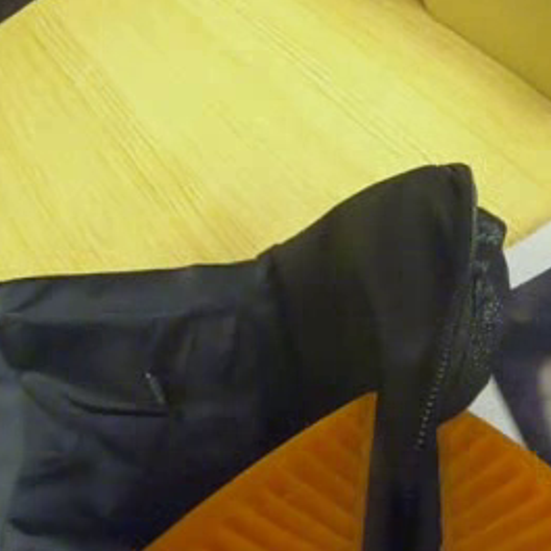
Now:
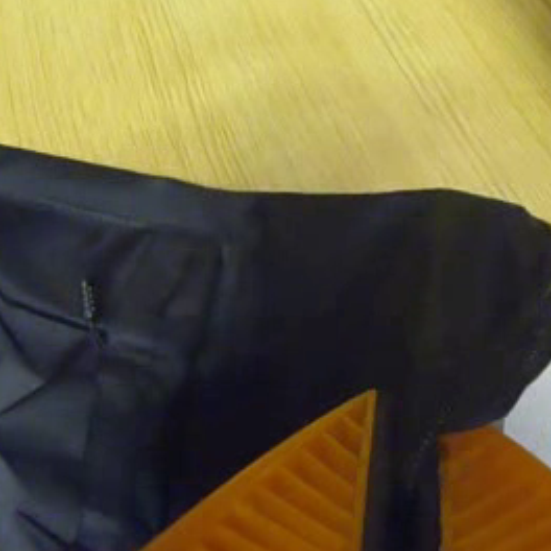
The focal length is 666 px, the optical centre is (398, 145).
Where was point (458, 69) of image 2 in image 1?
[412, 116]
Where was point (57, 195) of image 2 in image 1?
[108, 306]
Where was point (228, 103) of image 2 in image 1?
[225, 194]
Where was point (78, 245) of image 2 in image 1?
[134, 345]
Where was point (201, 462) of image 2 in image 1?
hidden
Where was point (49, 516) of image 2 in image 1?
out of view
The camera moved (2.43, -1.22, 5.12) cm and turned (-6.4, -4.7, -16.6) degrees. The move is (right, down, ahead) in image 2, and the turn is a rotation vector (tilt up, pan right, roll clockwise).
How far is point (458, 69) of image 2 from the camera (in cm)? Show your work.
Same point in image 1: (412, 116)
Lens distortion: too large to triangulate
Estimated depth ≈ 40.9 cm
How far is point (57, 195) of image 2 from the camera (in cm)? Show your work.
Same point in image 1: (108, 306)
Lens distortion: too large to triangulate
Estimated depth ≈ 32.1 cm
